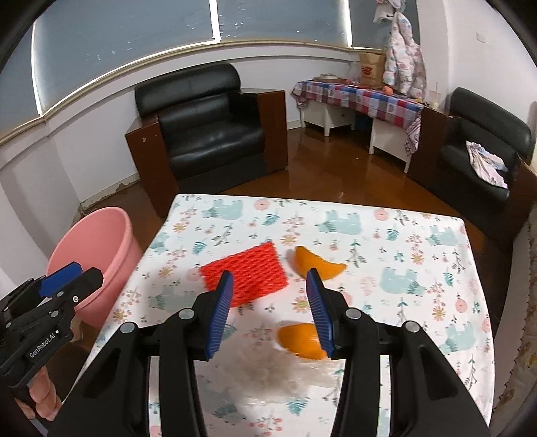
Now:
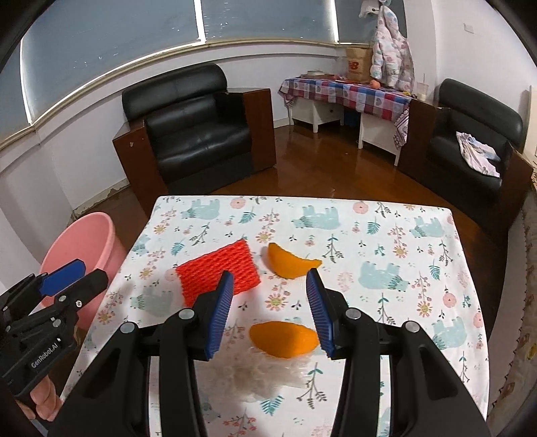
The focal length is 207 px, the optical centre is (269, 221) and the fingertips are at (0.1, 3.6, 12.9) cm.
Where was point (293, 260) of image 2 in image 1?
[321, 264]
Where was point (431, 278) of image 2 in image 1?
[445, 284]
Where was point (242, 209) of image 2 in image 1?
[266, 211]
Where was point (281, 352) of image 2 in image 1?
[309, 354]
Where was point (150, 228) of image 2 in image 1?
[169, 226]
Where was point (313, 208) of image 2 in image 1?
[336, 213]
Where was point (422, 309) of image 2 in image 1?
[437, 313]
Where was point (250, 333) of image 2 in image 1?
[277, 335]
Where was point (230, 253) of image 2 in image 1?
[257, 255]
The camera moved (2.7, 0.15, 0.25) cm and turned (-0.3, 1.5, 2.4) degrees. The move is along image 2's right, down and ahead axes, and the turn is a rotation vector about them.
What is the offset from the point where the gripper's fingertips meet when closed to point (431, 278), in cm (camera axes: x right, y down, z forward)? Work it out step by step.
In image 1: (445, 284)
Lens distortion: too large to triangulate
Estimated depth: about 19.3 cm
Right of the camera: about 20.2 cm
Down from the camera: about 7.0 cm
From the fingertips = (right, down, depth) - fingertips = (20.2, 7.0, 19.3) - (0.1, 3.6, 12.9) = (20.1, 3.4, 6.4) cm
Would the fingertips close on that exact spot? no
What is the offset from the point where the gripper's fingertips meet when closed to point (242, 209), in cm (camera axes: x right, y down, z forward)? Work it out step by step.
In image 1: (266, 211)
Lens distortion: small
With the camera's turn undone = (266, 211) rotated by (0.3, -1.5, -2.4) degrees = (260, 210)
Disparity in x = 260 - 242 = 18 px
Pixels from centre = 260 - 269 = -9 px
Depth = (focal length * move right - pixels from centre * move ahead) / disparity = (207 * 2.7 - (-9) * 0.25) / 18 = (558.9 - (-2.25)) / 18 = 561.15 / 18 = 31.2 cm
Right of the camera = (x - centre x) * depth / focal length = (242 - 269) * 31.2 / 207 = -4.1 cm
Down from the camera = (y - centre y) * depth / focal length = (209 - 221) * 31.2 / 207 = -1.8 cm
From the fingertips = (right, down, depth) - fingertips = (-4.1, -1.8, 31.2) - (0.1, 3.6, 12.9) = (-4.2, -5.4, 18.3) cm
Would the fingertips close on that exact spot? no
